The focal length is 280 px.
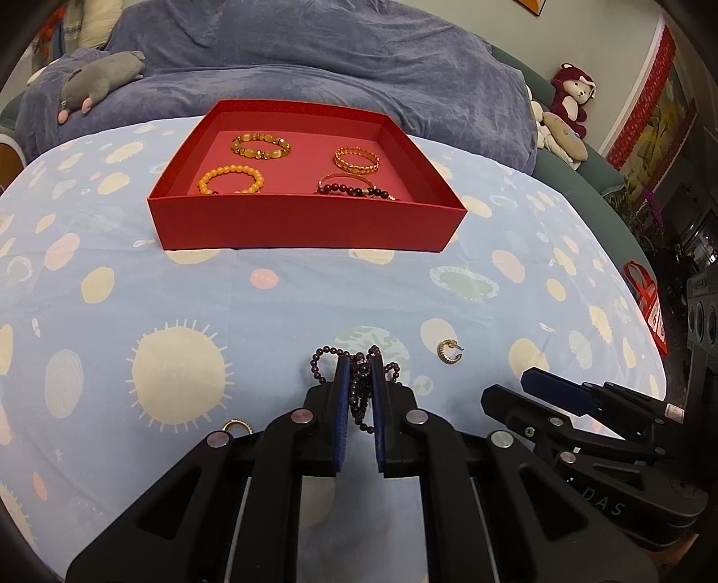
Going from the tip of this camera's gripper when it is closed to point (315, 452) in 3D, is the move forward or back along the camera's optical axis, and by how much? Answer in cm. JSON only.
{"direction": "back", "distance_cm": 6.3}

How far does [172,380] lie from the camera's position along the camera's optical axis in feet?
0.41

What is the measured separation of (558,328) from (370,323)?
20.6 cm

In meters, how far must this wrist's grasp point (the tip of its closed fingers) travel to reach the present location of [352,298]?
0.07

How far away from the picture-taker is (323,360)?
0.515 feet

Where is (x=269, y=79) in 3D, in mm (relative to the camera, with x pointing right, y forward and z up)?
(-289, 662, 683)

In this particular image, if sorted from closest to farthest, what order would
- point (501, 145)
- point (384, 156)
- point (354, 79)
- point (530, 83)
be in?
1. point (384, 156)
2. point (354, 79)
3. point (501, 145)
4. point (530, 83)

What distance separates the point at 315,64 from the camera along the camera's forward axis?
2.754ft

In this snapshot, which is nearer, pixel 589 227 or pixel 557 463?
pixel 557 463

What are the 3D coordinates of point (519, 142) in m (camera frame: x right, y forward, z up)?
(0.723, 0.959, 0.673)

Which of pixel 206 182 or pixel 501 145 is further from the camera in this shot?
pixel 501 145

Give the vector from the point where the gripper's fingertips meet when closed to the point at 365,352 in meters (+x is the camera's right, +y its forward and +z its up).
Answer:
(0.004, 0.038, -0.003)

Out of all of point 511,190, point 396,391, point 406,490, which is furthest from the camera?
point 511,190

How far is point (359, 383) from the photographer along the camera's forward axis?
4.88 inches

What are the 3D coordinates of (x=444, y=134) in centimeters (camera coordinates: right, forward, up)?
(29.9, 82.8, 55.4)

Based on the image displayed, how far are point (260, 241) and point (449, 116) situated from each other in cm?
98.3

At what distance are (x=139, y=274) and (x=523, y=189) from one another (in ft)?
1.96

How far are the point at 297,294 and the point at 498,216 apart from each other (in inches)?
11.62

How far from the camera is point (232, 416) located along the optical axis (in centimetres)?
12.4

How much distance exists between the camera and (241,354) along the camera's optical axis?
0.15 m

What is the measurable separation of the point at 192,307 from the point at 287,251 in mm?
82

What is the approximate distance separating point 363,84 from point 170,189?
0.95 meters

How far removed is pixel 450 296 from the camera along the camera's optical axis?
215mm

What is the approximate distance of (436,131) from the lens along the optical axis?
0.82 metres

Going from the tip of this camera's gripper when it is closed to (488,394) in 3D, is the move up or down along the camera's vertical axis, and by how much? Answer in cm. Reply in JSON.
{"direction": "down", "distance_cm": 2.1}

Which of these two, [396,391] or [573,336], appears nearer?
[396,391]

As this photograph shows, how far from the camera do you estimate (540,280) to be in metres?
0.27
